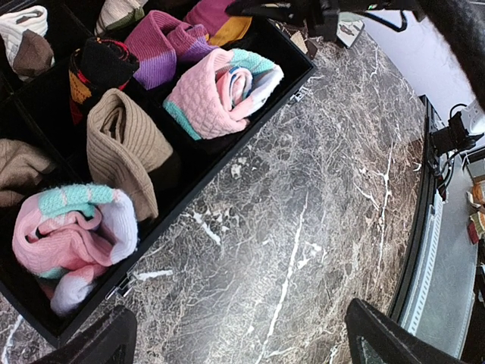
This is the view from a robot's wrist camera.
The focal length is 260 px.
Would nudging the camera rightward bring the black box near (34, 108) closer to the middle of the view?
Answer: no
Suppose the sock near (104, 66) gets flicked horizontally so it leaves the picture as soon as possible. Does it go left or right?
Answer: left
